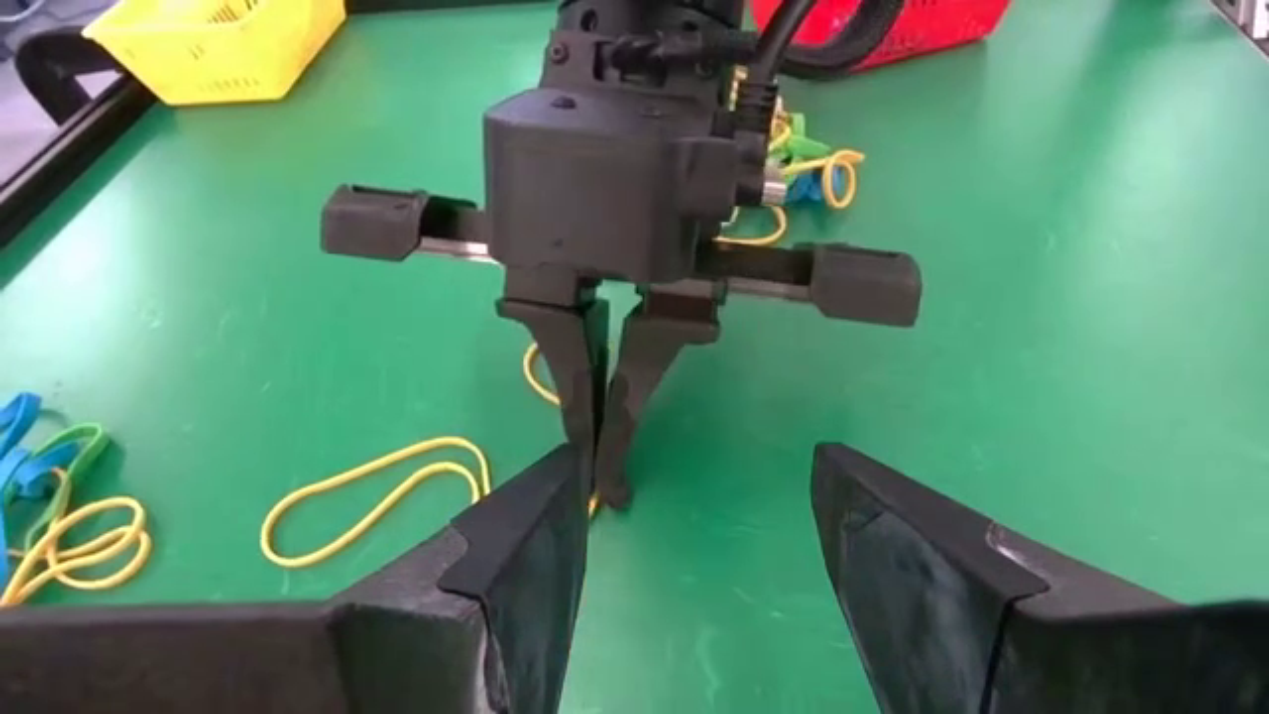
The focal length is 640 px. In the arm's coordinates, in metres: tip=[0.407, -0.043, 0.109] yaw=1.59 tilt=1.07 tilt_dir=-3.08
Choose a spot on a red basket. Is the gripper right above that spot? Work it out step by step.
Red basket: pixel (932, 30)
Going straight down, the gripper lands at: (703, 667)
Offset right in the picture ≈ 0.158 m
Offset up in the picture ≈ 0.343 m
Picture right, in the arm's axes = (cos(yaw), sin(yaw)) = (cos(1.59), sin(1.59)) = (-0.019, 1.000)
Picture up, in the arm's axes = (-sin(yaw), cos(yaw)) = (-1.000, -0.019)
Move = offset right × picture right + offset up × picture up = 0.158 × (-0.019, 1.000) + 0.343 × (-1.000, -0.019) = (-0.346, 0.151) m
New position = tip + move = (0.407, -0.043) + (-0.346, 0.151) = (0.061, 0.108) m
Distance to move = √((-0.346)² + 0.151²) = 0.378 m
Lined up (within 0.02 m)? 0.378 ≥ 0.02, so no
